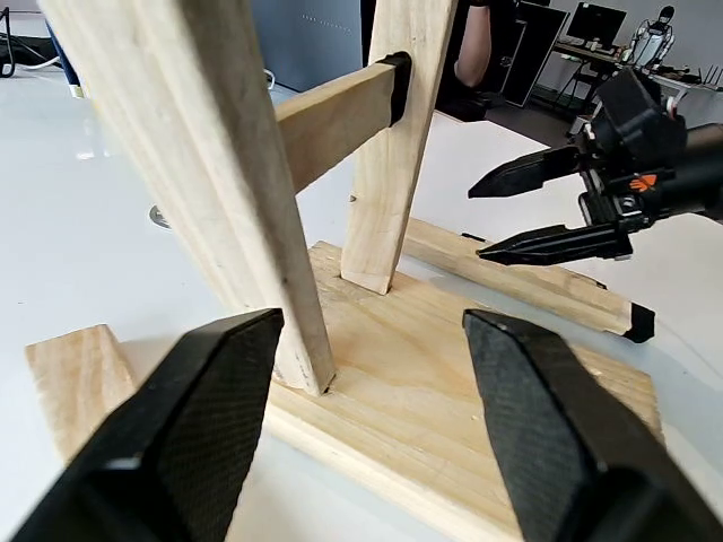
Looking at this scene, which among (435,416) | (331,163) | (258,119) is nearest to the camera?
(258,119)

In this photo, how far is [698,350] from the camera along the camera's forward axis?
0.923 feet

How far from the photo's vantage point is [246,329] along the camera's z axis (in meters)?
0.077

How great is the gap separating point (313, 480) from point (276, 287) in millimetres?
100

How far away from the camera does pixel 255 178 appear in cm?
9.0

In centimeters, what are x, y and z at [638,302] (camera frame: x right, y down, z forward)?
(25.0, 0.6, 31.8)

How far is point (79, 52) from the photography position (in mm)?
81

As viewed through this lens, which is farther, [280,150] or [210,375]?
[280,150]

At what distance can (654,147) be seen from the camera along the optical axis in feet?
0.610

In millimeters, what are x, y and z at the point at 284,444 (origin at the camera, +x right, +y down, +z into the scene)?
(-42, 74, 170)

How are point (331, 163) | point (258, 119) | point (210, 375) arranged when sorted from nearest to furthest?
point (210, 375) → point (258, 119) → point (331, 163)

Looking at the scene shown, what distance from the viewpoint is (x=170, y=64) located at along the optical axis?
0.237 feet

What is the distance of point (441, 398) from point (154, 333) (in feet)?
0.557

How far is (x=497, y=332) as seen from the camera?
0.253 ft

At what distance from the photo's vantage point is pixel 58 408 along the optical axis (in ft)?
0.478

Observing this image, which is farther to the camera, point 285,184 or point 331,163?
point 331,163

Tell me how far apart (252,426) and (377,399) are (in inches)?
3.95

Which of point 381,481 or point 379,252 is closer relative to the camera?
point 381,481

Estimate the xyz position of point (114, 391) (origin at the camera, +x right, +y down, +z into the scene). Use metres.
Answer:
(-0.115, 0.043, 0.155)

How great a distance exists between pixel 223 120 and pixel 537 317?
0.869ft

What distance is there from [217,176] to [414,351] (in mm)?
141

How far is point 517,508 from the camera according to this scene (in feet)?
0.224

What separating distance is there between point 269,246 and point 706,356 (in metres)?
0.358
